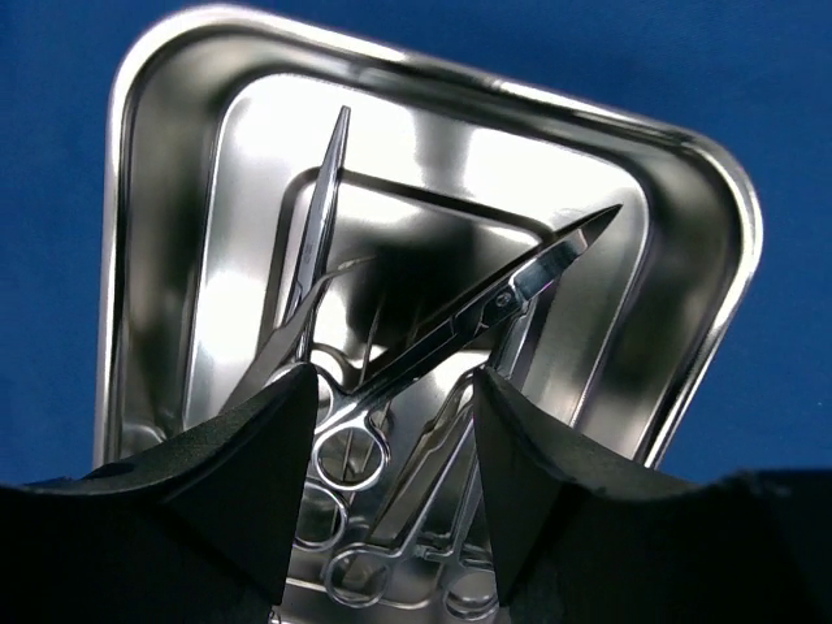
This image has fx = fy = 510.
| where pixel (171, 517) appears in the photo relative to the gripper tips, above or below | below |
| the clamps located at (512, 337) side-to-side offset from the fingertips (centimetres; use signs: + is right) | +4 |
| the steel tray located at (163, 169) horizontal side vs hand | left |
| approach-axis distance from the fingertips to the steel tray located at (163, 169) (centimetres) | 4 |
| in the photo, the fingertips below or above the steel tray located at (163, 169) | below |
